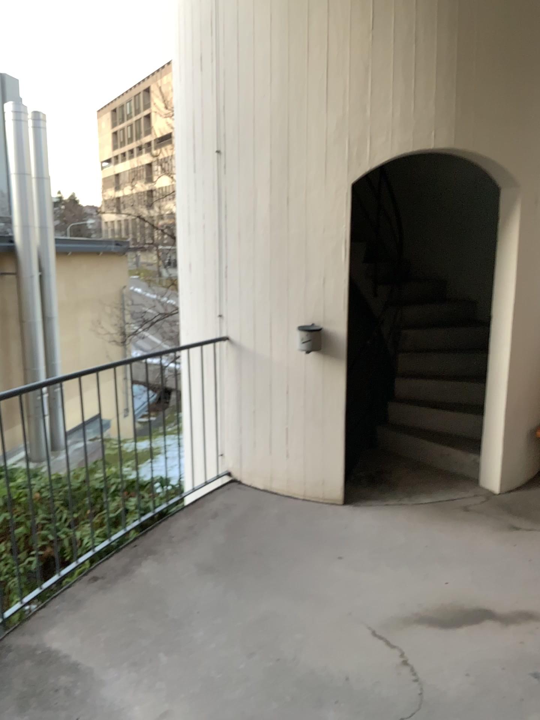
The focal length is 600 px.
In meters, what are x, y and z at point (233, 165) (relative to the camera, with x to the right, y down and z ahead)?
(-0.23, -1.19, 3.85)

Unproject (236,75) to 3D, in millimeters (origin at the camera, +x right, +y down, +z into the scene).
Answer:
(-203, -1719, 3750)

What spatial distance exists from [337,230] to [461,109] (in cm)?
98

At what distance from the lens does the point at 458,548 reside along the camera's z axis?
3311mm

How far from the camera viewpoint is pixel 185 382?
4.39 meters

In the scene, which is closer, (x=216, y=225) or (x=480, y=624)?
(x=480, y=624)

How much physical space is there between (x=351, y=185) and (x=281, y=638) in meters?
3.04

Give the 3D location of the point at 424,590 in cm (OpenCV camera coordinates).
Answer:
(75, 115, 289)

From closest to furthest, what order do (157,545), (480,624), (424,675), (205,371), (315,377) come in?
(424,675)
(480,624)
(157,545)
(315,377)
(205,371)

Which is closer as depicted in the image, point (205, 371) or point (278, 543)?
point (278, 543)

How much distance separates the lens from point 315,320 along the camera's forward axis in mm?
3713

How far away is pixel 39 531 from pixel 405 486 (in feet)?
7.86

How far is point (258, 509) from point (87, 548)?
1.10 meters

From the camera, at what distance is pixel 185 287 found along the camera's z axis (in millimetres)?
4312

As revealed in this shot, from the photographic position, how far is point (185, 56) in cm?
411

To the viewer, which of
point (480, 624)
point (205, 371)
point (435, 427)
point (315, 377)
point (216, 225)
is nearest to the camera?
point (480, 624)

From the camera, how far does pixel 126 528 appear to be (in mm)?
3293

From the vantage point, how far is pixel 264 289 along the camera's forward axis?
3836 millimetres

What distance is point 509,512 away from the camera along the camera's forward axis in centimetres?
377

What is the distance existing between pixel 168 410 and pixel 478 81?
8.61ft

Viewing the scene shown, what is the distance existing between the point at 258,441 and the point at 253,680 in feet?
6.17

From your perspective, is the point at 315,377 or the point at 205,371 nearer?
the point at 315,377

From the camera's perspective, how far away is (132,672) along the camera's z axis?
232 cm
